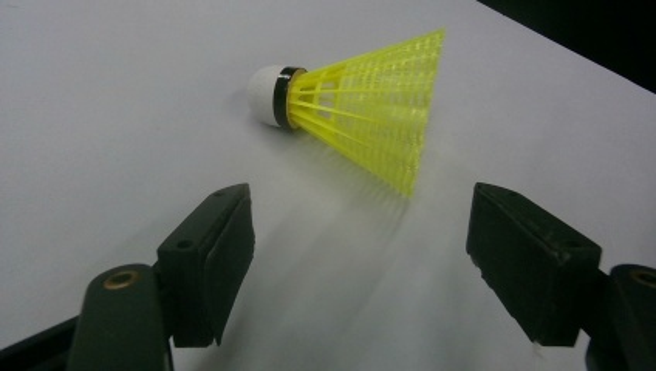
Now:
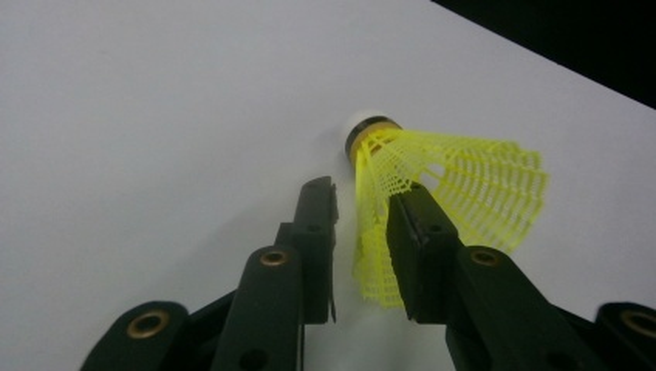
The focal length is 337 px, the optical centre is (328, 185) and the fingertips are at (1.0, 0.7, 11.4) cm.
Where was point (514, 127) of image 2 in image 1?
[451, 79]
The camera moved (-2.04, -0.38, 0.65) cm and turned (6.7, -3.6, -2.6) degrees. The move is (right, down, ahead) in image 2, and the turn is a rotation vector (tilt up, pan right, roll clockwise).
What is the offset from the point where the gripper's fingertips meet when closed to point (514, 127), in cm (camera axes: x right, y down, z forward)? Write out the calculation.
Same point in image 1: (451, 79)
Lens distortion: small
Corrected for the turn = (451, 79) rotated by (-6.7, 3.6, 2.6) degrees = (475, 125)
Parallax in x = 475 - 514 = -39 px
Pixels from centre = 475 - 328 = 147 px
Depth = (focal length · move right - pixels from centre · move ahead) / parallax = (337 · (-2.04) - 147 · 0.65) / (-39) = (-687.48 - 95.55) / (-39) = -783.03 / (-39) = 20.1 cm
Right of the camera = (x - centre x) · depth / focal length = (514 - 328) · 20.1 / 337 = 11.1 cm
Down from the camera = (y - centre y) · depth / focal length = (127 - 185) · 20.1 / 337 = -3.5 cm
Offset = (right, down, depth) - fingertips = (11.1, -3.5, 20.1) - (1.0, 0.7, 11.4) = (10.1, -4.2, 8.7) cm
Would closing now pinch that exact spot? no
